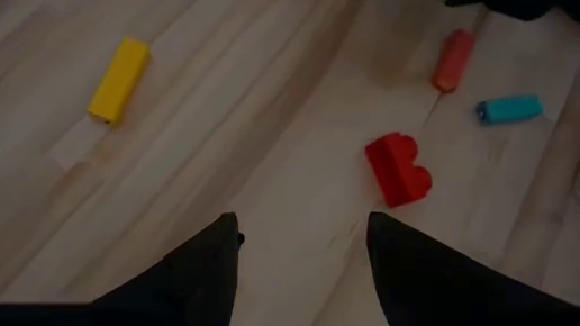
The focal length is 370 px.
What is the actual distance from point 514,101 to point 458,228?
16.0 centimetres

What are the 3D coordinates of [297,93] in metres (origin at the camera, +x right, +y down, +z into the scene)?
(0.007, -0.066, 0.352)

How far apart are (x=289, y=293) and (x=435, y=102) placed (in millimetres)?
251

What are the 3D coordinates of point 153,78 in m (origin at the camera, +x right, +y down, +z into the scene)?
(-0.121, -0.075, 0.318)

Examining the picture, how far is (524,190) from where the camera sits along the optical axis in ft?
1.295

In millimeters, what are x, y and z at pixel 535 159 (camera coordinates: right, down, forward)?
(271, -4, 410)

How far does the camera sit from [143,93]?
1.022 ft

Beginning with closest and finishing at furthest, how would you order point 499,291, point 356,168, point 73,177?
point 499,291 → point 73,177 → point 356,168

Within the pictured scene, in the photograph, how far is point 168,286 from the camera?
6.2cm

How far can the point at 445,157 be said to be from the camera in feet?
1.242

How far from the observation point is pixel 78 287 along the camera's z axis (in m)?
0.259

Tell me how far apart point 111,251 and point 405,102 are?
0.309 meters

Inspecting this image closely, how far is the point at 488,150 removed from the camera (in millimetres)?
396

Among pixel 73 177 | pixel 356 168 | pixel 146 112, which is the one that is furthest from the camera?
pixel 356 168

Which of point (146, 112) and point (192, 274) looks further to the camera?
point (146, 112)

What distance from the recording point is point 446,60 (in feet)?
1.315

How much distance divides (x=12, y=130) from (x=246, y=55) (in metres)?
0.206

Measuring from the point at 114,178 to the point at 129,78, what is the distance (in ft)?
0.275

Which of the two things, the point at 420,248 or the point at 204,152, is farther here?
the point at 204,152

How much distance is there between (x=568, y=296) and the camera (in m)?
0.374

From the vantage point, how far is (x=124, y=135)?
0.298m

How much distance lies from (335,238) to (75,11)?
0.306m

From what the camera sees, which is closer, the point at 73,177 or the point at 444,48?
the point at 73,177
